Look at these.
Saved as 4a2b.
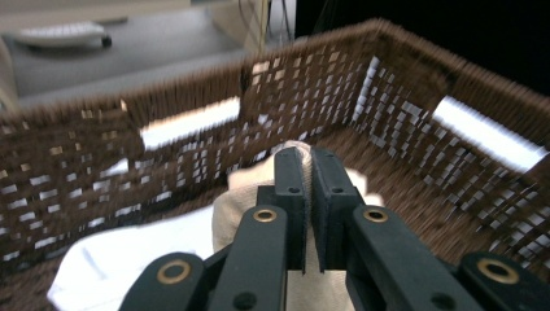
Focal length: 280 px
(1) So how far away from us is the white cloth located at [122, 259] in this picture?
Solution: The scene depth at the white cloth located at [122, 259] is 19.7 cm.
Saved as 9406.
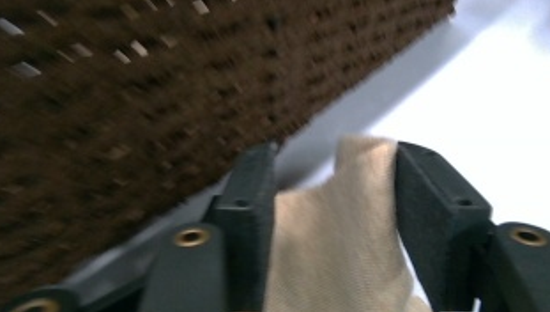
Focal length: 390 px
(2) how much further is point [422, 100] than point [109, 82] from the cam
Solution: The additional distance from the camera to point [422, 100], beyond point [109, 82], is 11.7 cm.
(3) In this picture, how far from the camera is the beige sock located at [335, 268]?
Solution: From the viewpoint of this photo, the beige sock located at [335, 268] is 10.3 cm away.
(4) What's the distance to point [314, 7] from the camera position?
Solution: Looking through the camera, point [314, 7] is about 14.4 cm away.
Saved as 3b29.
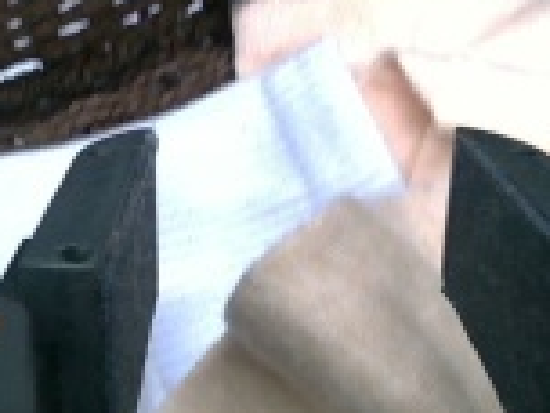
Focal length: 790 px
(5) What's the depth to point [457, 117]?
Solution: Measured from the camera, point [457, 117] is 17.1 cm away.
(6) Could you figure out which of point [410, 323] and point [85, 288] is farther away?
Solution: Depth comparison of point [410, 323] and point [85, 288]: the farther is point [410, 323].
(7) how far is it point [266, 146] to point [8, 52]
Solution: A string stretched from point [266, 146] to point [8, 52] would measure 6.6 cm.
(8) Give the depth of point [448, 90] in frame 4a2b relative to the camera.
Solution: The distance between the lens and point [448, 90] in frame 4a2b is 23.2 cm.
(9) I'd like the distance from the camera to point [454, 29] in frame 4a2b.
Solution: Point [454, 29] in frame 4a2b lies at roughly 109.4 cm from the camera.
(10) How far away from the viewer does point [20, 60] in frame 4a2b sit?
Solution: The distance between the camera and point [20, 60] in frame 4a2b comes out to 142.9 cm.
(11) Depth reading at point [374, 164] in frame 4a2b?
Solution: The distance between the camera and point [374, 164] in frame 4a2b comes out to 29.5 cm.
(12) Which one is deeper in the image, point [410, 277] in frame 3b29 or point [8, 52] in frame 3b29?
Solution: Of point [8, 52] in frame 3b29 and point [410, 277] in frame 3b29, the more remote from the camera is point [8, 52] in frame 3b29.
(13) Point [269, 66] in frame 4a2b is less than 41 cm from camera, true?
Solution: yep
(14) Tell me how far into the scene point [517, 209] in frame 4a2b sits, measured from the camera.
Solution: Relative to the camera, point [517, 209] in frame 4a2b sits at a depth of 22.0 cm.
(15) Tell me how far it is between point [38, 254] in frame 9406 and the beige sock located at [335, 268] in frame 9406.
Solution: The distance of point [38, 254] in frame 9406 from the beige sock located at [335, 268] in frame 9406 is about 9.1 cm.
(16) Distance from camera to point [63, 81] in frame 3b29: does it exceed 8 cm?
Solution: yep
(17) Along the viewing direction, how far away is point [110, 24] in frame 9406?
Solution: Judging by eye, point [110, 24] in frame 9406 is 9.2 cm from the camera.
